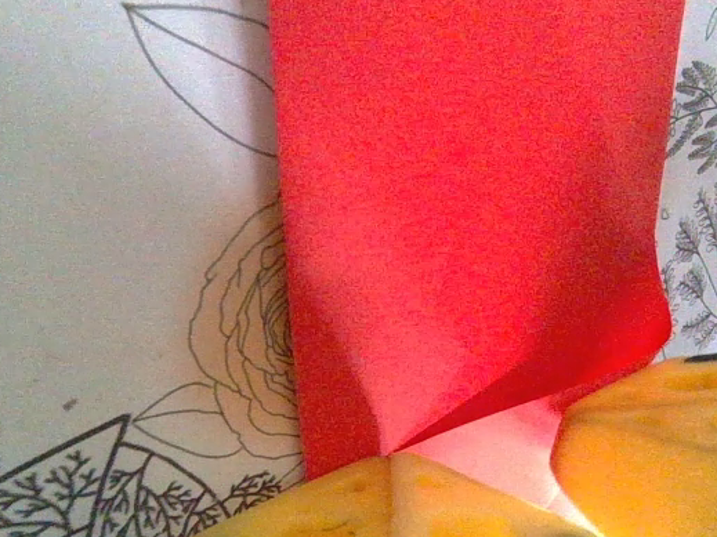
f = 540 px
Prompt: Is the paper at (x=474, y=188) farther from the camera than the surface at (x=645, y=169), or is it the other way around? Reply in plain English.
Response: Of the paper at (x=474, y=188) and the surface at (x=645, y=169), the one sitting further away is the surface at (x=645, y=169).

Prompt: Check: the surface at (x=380, y=0) nearer than 200 mm to camera? Write 1 for yes and 0 for no.
Response: 1

Prompt: Checking: how far is the surface at (x=503, y=140) from my camera right now in millimetres? No need to be exact. Reply in plain English.
Response: The surface at (x=503, y=140) lies at roughly 90 mm from the camera.

Prompt: How far off is the surface at (x=276, y=227) from whoever took this picture in millimetres? No need to be exact. Reply in plain English.
Response: The camera sees the surface at (x=276, y=227) at a depth of 71 mm.

Prompt: Does the camera see the surface at (x=604, y=320) from a shorter distance than the surface at (x=97, y=314)? Write 1 for yes and 0 for no.
Response: 0

Prompt: Between the surface at (x=645, y=169) and the surface at (x=503, y=140), what's the distance in millimetres? No need to be exact. Reply in plain English.
Response: The surface at (x=645, y=169) and the surface at (x=503, y=140) are 47 mm apart.

